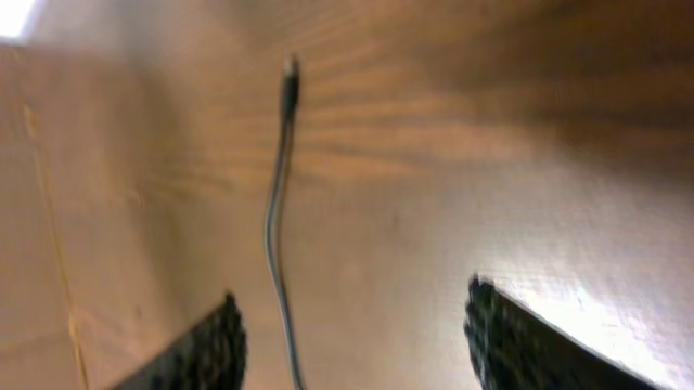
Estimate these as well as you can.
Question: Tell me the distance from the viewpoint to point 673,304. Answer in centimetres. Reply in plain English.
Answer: Point 673,304 lies at roughly 11.7cm from the camera.

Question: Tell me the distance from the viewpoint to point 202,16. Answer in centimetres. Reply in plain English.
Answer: Point 202,16 lies at roughly 27.0cm from the camera.

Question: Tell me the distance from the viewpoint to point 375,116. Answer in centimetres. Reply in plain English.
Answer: Point 375,116 lies at roughly 18.2cm from the camera.

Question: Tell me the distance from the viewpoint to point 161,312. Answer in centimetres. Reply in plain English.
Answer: Point 161,312 lies at roughly 41.9cm from the camera.

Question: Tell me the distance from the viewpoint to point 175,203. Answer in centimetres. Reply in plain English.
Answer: Point 175,203 lies at roughly 35.0cm from the camera.

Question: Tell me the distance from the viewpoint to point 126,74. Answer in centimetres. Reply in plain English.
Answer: Point 126,74 lies at roughly 38.0cm from the camera.

